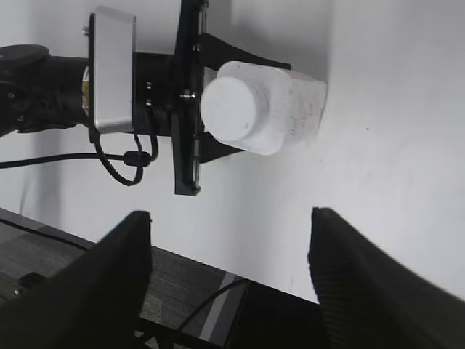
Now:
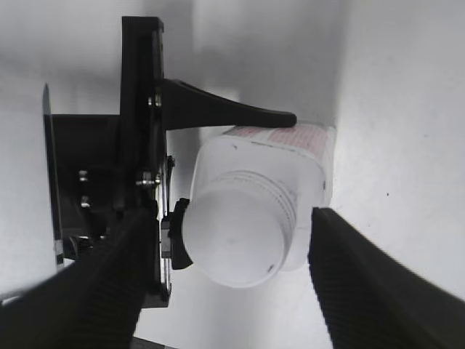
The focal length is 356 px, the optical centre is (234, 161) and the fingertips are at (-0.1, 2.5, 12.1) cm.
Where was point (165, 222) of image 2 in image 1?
[197, 135]
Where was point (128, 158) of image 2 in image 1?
[176, 79]
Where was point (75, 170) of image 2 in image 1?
[144, 81]
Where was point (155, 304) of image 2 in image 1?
[187, 192]
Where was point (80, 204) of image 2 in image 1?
[145, 104]
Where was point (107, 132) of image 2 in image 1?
[165, 65]
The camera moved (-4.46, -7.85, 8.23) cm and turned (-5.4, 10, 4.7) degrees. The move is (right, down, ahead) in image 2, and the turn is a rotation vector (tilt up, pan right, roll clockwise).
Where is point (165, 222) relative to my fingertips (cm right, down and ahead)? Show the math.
Same point in image 1: (197, 135)
Lens distortion: small
Without the rotation = (197, 135) rotated by (5.4, -10, -4.7) degrees = (128, 105)
Shift in y = 105 - 222 = -117 px
Pixels from centre = 105 - 161 = -56 px
Depth = (focal length × move down - pixels from centre × move ahead) / shift = (356 × (-7.85) - (-56) × 8.23) / (-117) = (-2794.6 - (-460.88)) / (-117) = -2333.72 / (-117) = 19.9 cm
Right of the camera = (x - centre x) × depth / focal length = (165 - 234) × 19.9 / 356 = -3.9 cm
Down from the camera = (y - centre y) × depth / focal length = (222 - 161) × 19.9 / 356 = 3.4 cm
From the fingertips = (right, down, depth) - fingertips = (-3.9, 3.4, 19.9) - (-0.1, 2.5, 12.1) = (-3.8, 0.9, 7.8) cm
Would the fingertips close on that exact spot? no
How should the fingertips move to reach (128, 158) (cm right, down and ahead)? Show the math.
Same point in image 1: (176, 79)
Lens distortion: small
Without the rotation = (176, 79) rotated by (5.4, -10, -4.7) degrees = (99, 46)
Shift in y = 46 - 158 = -112 px
Pixels from centre = 46 - 161 = -115 px
Depth = (focal length × move down - pixels from centre × move ahead) / shift = (356 × (-7.85) - (-115) × 8.23) / (-112) = (-2794.6 - (-946.45)) / (-112) = -1848.15 / (-112) = 16.5 cm
Right of the camera = (x - centre x) × depth / focal length = (128 - 234) × 16.5 / 356 = -4.9 cm
Down from the camera = (y - centre y) × depth / focal length = (158 - 161) × 16.5 / 356 = -0.1 cm
From the fingertips = (right, down, depth) - fingertips = (-4.9, -0.1, 16.5) - (-0.1, 2.5, 12.1) = (-4.8, -2.6, 4.4) cm
Would the fingertips close on that exact spot? no
